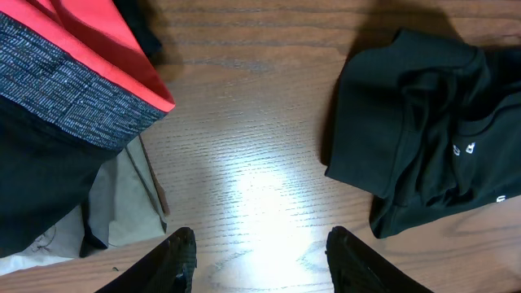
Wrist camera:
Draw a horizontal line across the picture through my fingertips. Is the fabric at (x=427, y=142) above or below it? Above
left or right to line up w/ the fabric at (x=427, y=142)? Right
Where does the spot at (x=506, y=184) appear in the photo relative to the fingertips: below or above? Above
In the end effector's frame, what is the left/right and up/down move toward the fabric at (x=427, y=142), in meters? Right: 0.150 meters; down: 0.028 meters
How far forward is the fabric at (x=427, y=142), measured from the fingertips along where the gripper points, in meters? Approximately 0.144 meters
